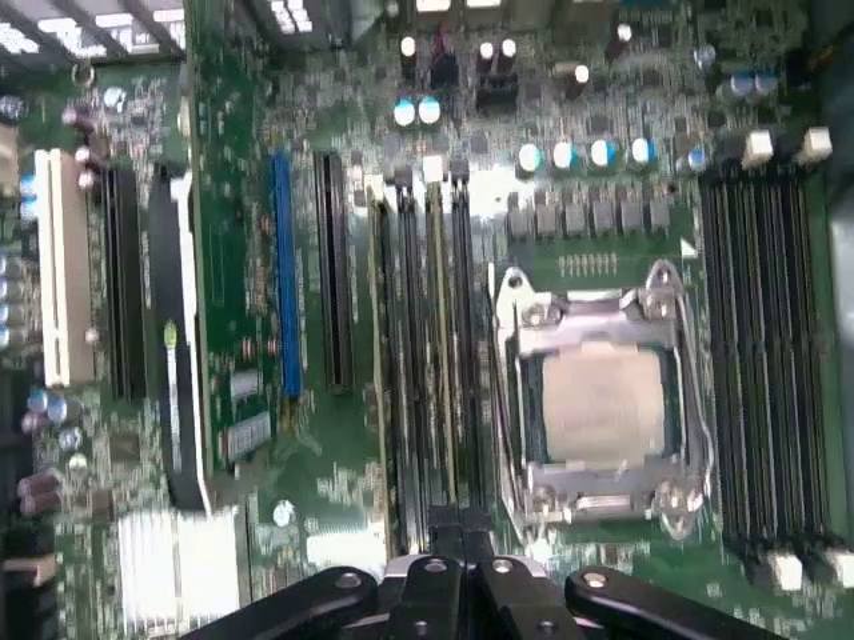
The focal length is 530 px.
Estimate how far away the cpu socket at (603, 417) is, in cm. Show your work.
Real size ≈ 8.4 cm
Edges: (598, 291), (608, 517)
Size in the image = √((608 − 598)² + (517 − 291)²) = 226 px
Distance from the camera = focal length × real size ÷ size in the image = 530 × 8.4 ÷ 226 = 19.7 cm
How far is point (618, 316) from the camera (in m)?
0.194
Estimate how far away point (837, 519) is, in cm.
19.2
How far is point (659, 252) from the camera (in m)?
0.198
